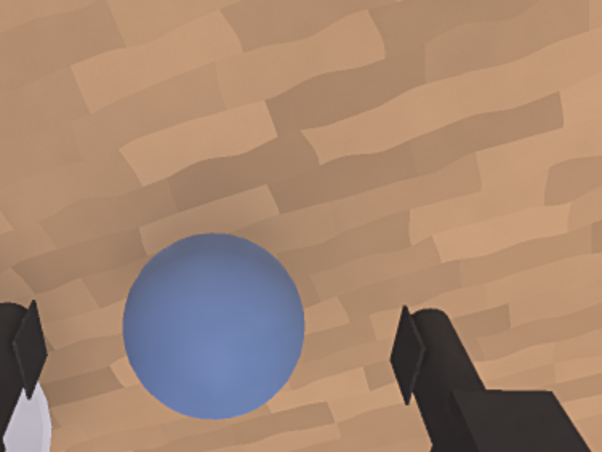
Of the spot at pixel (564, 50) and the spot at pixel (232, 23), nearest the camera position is the spot at pixel (232, 23).
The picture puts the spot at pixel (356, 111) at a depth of 166 mm.
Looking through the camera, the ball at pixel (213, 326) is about 138 mm away.
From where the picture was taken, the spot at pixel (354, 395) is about 238 mm away.
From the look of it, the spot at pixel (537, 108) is 176 mm from the camera.
